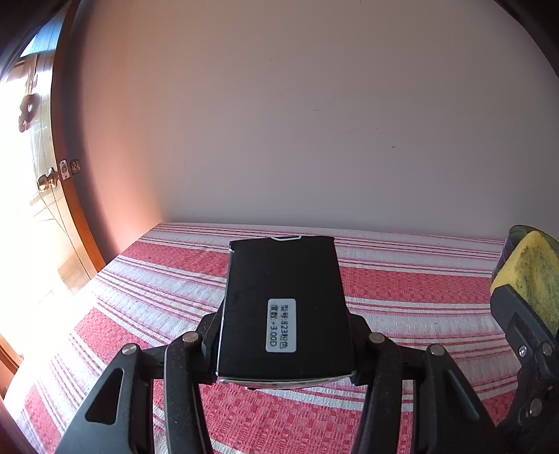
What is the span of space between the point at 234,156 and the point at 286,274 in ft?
1.009

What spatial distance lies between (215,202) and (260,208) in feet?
0.309

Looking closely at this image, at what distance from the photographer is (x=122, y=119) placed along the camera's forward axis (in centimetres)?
34.2

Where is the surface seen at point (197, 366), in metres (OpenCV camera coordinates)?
(-0.031, 0.048, 0.066)

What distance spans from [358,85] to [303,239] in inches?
10.73

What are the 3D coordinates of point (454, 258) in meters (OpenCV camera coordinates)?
(0.253, 0.029, 0.239)

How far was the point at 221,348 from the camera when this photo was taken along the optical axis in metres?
0.069

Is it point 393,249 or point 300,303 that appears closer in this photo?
point 300,303

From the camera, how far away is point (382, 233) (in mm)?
324

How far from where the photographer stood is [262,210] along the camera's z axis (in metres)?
0.379

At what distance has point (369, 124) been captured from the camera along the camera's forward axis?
0.848ft

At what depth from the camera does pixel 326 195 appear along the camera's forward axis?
334 mm

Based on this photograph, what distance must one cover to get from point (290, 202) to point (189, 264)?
19.0cm

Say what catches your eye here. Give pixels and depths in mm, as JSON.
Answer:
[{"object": "red-striped cloth", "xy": [139, 297], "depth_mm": 232}, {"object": "black box", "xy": [283, 307], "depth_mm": 78}]

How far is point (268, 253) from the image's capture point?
3.75 inches

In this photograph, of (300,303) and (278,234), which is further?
(278,234)

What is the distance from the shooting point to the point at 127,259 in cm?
31.8

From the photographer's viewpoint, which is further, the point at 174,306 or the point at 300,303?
the point at 174,306
